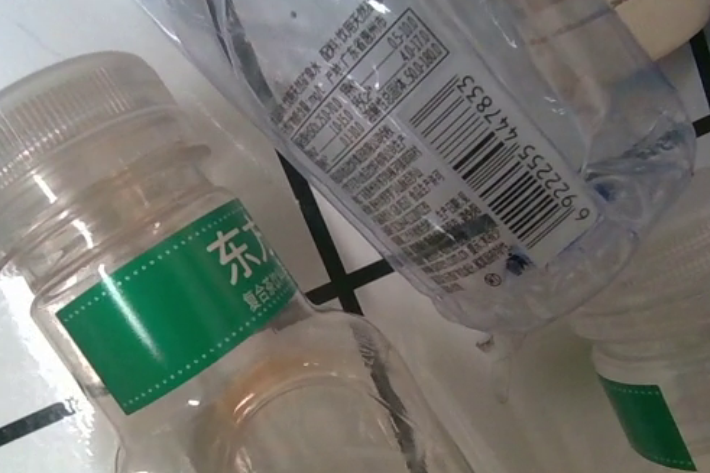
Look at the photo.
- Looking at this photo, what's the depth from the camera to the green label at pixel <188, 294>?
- 8.2 cm
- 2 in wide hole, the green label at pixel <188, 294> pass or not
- Yes
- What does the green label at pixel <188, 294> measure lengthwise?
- 3.1 cm
